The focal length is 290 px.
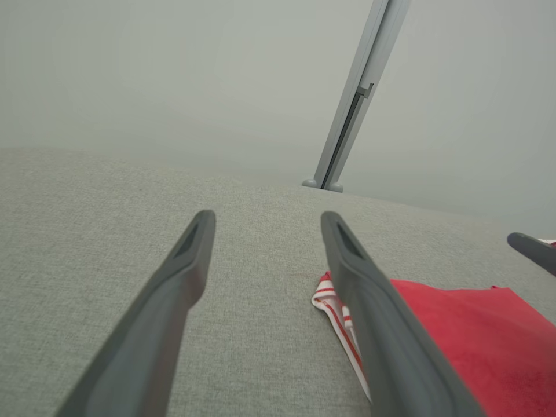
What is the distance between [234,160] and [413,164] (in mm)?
474

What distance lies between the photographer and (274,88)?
620 millimetres

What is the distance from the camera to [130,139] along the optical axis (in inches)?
26.04

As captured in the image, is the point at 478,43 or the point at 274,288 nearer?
the point at 274,288

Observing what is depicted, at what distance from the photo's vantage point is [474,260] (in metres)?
0.357

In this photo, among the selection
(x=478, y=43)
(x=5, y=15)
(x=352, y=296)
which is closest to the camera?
(x=352, y=296)

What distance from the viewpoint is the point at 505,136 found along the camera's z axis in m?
0.721

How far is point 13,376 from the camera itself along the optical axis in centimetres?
15.7

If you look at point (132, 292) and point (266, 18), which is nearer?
point (132, 292)

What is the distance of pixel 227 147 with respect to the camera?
688mm

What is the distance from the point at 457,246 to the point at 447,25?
1.627 feet

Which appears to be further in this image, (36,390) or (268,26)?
(268,26)

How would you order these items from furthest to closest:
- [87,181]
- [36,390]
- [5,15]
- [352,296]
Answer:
1. [5,15]
2. [87,181]
3. [36,390]
4. [352,296]

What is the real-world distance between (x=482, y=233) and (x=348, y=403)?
0.379 metres

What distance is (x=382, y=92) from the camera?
0.648 meters

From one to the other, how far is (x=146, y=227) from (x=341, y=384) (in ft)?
0.719

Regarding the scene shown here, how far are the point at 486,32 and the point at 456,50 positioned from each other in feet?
0.224

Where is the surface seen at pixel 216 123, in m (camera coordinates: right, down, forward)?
(-0.141, -0.200, 0.654)

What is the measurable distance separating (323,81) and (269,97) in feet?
0.408

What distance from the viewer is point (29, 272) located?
0.703 ft

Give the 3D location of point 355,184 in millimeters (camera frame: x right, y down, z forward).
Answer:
(215, -68, 784)

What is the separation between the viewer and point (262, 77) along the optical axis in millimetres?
606

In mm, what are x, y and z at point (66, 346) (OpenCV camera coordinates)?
(-133, 87, 176)
